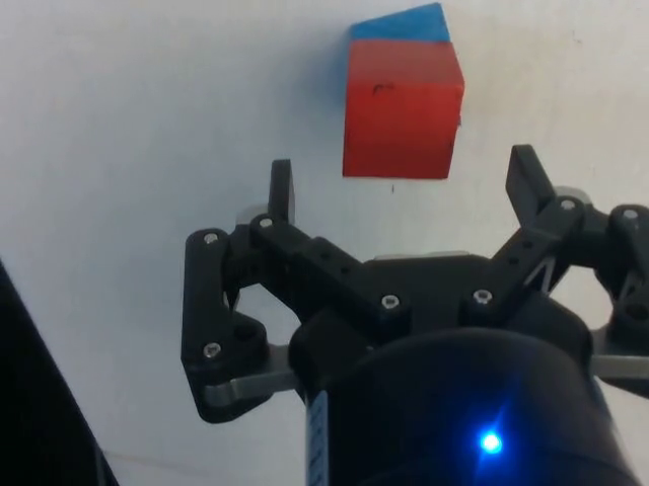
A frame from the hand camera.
Looking at the surface at (244, 430) and the surface at (149, 248), what sits nearer the lens is the surface at (149, 248).
Between the surface at (3, 256) and the surface at (412, 46), the one that lies farther from the camera is the surface at (3, 256).
The vector from the surface at (3, 256) to the surface at (149, 248) has a length of 11.0 cm.
In the real scene, the surface at (412, 46) and the surface at (304, 156) are separated by 12.6 cm, point to point.
